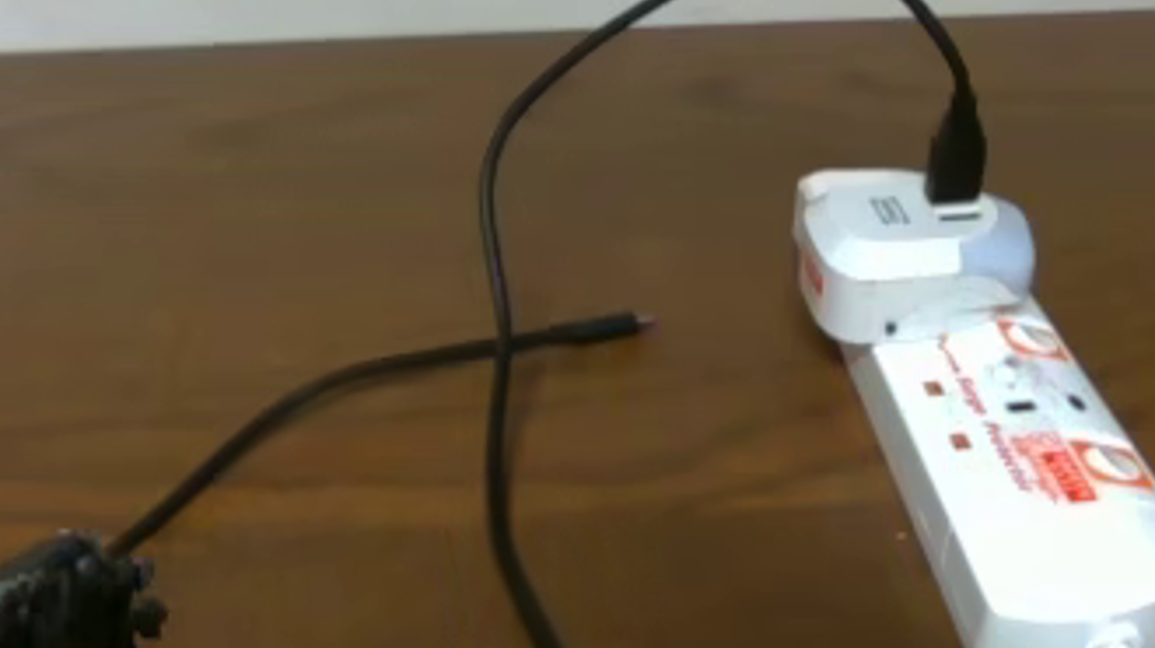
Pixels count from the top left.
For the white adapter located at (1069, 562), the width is 2.5 inches.
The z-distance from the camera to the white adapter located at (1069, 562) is 10.9 inches.
